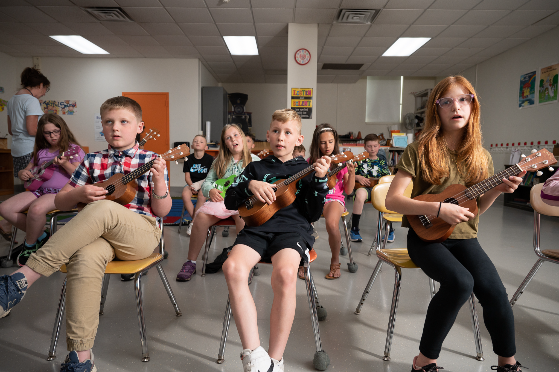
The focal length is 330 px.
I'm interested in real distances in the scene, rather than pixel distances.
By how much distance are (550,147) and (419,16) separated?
2.80m

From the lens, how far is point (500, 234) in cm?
333

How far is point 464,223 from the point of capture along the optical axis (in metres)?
1.26

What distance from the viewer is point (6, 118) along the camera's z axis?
20.5ft

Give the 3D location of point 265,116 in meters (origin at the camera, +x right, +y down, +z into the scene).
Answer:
(-0.37, -1.86, 8.69)

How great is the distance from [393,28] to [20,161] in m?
4.90

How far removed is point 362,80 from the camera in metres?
8.42

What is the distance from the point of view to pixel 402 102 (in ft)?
27.3

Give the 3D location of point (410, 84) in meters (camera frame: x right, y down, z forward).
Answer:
(3.31, -2.57, 8.27)

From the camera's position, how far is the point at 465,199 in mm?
1185

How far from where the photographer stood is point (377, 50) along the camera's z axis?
231 inches

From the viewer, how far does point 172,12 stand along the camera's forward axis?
4.37 meters

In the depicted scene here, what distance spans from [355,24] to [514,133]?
3.45 meters

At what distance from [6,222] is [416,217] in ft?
10.6

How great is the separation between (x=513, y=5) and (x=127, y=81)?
646cm

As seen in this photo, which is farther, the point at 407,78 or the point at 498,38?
the point at 407,78

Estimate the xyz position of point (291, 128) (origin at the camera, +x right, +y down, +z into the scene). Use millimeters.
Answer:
(52, -260, 1474)

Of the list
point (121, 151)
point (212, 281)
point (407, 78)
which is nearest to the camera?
point (121, 151)

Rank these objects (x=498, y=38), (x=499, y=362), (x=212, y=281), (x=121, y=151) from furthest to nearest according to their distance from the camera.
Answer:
(x=498, y=38) → (x=212, y=281) → (x=121, y=151) → (x=499, y=362)

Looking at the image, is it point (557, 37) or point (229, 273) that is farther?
point (557, 37)

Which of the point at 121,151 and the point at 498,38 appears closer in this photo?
the point at 121,151

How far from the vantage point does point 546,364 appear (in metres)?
1.22

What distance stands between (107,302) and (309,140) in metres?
3.74
